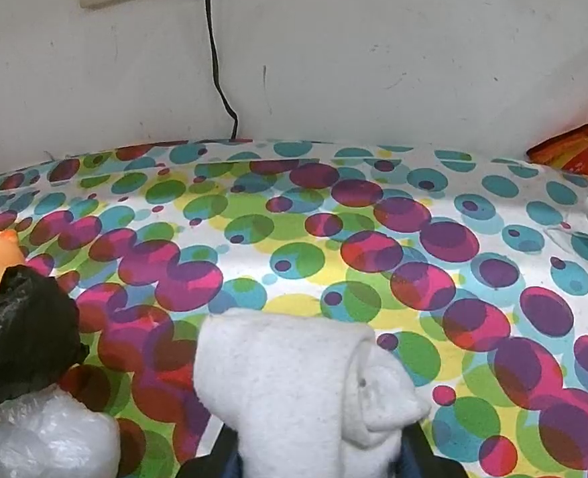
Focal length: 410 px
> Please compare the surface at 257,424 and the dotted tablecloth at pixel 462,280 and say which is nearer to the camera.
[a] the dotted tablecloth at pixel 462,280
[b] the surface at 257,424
b
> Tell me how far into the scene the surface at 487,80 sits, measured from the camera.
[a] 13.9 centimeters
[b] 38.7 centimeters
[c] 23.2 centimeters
c
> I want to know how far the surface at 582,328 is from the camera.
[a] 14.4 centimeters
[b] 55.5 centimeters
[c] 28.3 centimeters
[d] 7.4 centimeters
a
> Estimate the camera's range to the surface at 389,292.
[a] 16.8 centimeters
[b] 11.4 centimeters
a
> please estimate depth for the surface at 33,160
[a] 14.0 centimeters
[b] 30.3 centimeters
b
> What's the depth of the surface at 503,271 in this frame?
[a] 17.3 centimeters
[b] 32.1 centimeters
a
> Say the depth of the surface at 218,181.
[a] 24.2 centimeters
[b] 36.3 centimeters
a
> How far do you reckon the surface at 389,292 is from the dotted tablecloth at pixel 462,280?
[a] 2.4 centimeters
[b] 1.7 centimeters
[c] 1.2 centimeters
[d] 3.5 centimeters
d
